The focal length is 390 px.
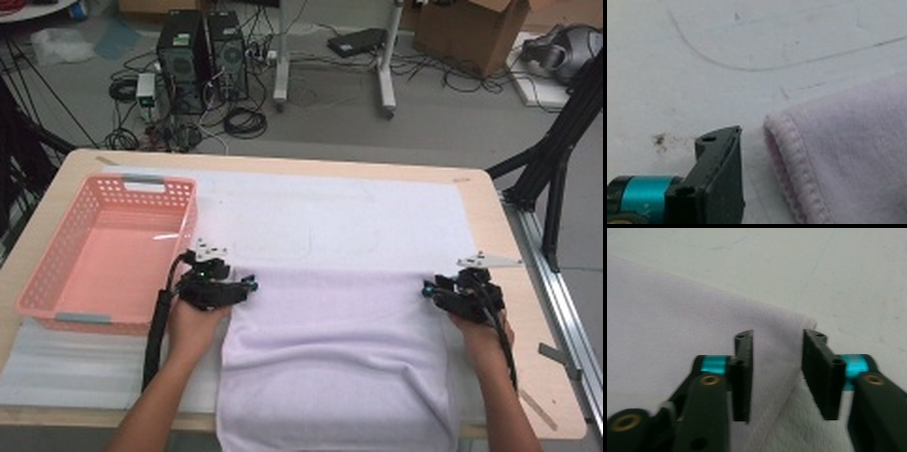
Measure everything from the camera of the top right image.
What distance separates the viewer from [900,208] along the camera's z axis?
0.093 meters

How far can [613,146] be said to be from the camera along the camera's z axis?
11.6cm

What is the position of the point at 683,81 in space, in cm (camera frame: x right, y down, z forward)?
(-2.3, -1.0, 13.1)

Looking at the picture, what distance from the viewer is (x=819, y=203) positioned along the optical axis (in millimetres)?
101

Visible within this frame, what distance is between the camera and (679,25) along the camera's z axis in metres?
0.146

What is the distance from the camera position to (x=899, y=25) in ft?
0.513

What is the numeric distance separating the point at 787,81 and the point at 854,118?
34mm

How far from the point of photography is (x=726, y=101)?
0.128 m

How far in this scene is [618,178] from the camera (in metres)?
0.081

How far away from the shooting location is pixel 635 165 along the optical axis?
0.368ft

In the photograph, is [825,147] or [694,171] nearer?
[694,171]

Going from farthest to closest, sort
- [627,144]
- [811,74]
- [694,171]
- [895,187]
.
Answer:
1. [811,74]
2. [627,144]
3. [895,187]
4. [694,171]

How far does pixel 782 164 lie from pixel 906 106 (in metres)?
0.042

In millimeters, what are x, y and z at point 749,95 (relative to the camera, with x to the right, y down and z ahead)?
(-2, -5, 130)

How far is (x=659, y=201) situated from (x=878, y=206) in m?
0.052

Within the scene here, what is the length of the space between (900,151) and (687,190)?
2.46 inches

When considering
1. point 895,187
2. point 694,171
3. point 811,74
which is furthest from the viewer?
point 811,74

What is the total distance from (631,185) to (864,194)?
0.054 m

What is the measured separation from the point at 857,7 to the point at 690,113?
8.4 centimetres

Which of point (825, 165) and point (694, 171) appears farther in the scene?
point (825, 165)

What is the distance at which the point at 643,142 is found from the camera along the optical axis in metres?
0.117

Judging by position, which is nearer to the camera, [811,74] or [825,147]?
[825,147]

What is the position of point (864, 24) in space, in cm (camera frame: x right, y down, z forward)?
(4.3, -3.5, 15.5)
